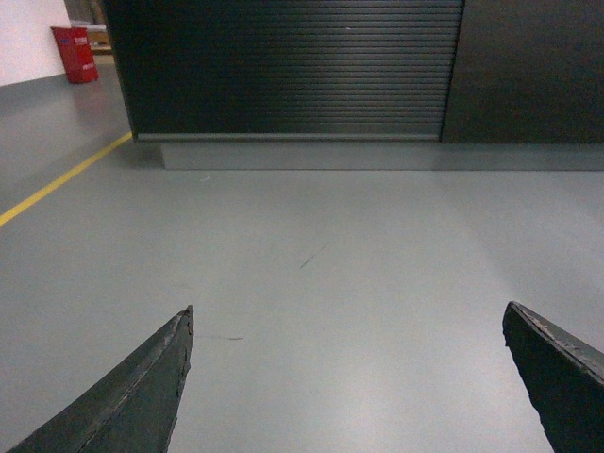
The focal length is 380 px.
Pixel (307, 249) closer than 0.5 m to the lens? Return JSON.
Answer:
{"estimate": false}
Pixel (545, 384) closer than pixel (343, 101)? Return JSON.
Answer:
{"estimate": true}
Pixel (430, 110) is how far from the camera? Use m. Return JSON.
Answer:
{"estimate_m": 1.57}
